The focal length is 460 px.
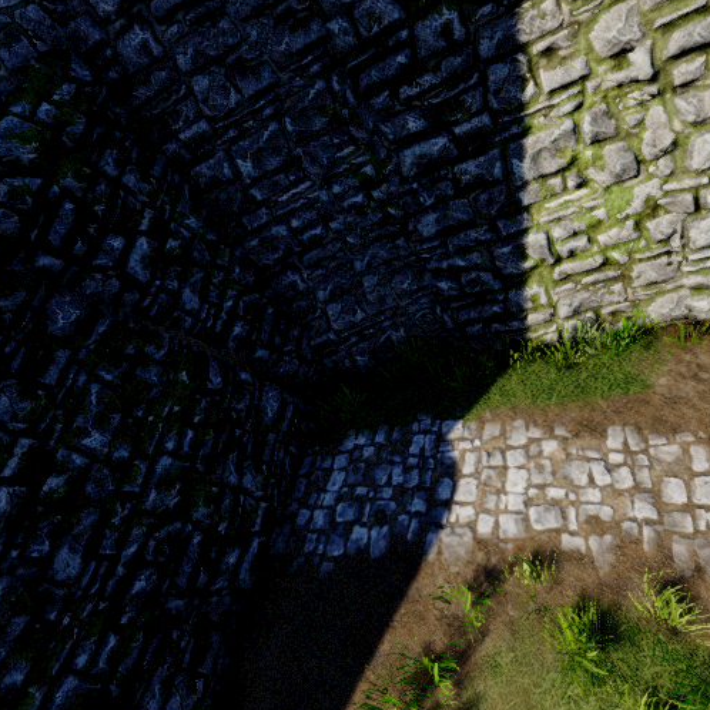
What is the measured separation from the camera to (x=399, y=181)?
6.50 meters

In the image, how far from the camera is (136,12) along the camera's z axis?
19.4ft

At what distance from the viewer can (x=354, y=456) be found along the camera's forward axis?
7.50m

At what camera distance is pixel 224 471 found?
6633mm

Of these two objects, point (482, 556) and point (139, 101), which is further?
point (139, 101)

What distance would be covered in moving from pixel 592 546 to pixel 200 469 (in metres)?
4.90

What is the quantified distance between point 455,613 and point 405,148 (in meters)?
5.86

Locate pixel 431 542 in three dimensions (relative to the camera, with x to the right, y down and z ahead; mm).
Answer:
(1007, 2374, 6012)

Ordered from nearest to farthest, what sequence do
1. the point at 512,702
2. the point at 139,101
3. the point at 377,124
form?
the point at 512,702 → the point at 377,124 → the point at 139,101

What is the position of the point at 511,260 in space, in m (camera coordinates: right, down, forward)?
(2.34, -1.42, 6.50)

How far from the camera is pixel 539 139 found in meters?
5.52

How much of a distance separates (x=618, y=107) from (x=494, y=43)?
1.71m

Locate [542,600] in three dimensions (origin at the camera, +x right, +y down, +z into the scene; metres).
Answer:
(2.05, 2.64, 5.02)

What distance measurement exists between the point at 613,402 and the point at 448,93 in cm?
470

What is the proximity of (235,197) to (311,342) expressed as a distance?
9.05ft

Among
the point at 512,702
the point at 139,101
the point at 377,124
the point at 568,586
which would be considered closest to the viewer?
the point at 512,702

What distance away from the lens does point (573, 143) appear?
5.43 metres

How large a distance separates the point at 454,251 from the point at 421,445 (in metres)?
3.01

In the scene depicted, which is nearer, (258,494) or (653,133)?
(653,133)

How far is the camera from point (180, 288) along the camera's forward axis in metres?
6.61

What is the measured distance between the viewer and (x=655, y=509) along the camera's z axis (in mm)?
5048

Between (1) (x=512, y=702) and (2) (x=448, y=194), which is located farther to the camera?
(2) (x=448, y=194)

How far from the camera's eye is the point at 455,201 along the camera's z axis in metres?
6.36
